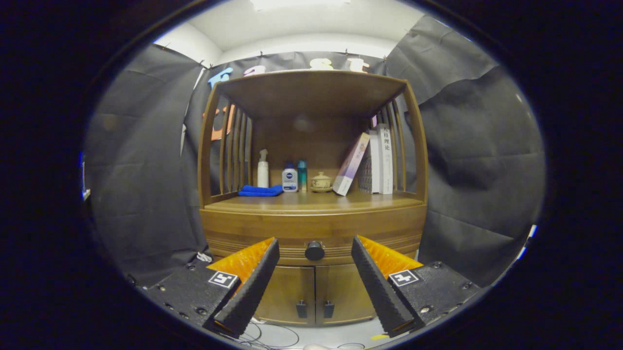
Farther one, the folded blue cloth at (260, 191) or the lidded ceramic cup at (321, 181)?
the lidded ceramic cup

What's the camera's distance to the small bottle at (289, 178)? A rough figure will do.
around 62 cm

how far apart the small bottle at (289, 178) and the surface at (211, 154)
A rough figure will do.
around 73 cm

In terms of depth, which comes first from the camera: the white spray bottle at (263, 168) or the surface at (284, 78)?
the surface at (284, 78)

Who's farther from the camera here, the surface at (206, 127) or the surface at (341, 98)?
the surface at (341, 98)

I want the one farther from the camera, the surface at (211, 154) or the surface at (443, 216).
the surface at (211, 154)

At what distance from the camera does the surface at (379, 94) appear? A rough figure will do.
around 42 cm

